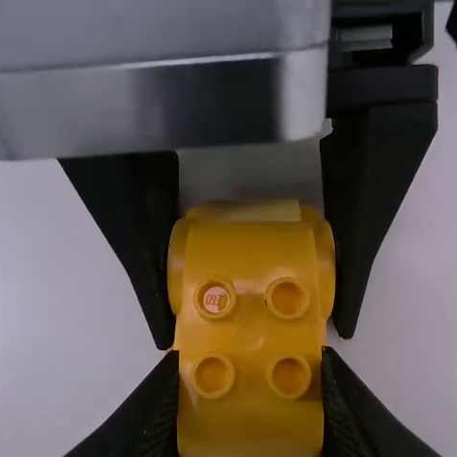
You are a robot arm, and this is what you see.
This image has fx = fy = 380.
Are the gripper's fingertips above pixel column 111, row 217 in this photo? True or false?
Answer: False
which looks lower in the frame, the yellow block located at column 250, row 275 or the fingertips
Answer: The fingertips
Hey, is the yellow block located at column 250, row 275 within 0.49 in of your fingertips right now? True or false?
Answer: False
